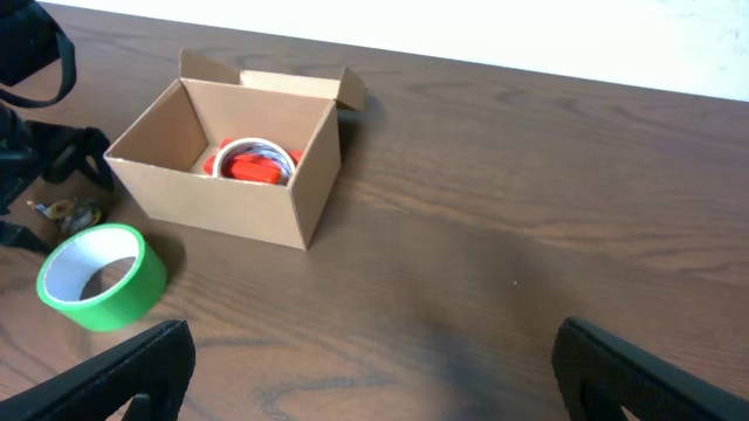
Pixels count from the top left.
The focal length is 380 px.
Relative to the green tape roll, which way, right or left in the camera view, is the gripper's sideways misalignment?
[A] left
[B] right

[B] right

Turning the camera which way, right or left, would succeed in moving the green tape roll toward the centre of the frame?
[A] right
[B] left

[B] left

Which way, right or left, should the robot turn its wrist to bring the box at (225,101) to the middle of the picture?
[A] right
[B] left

[B] left

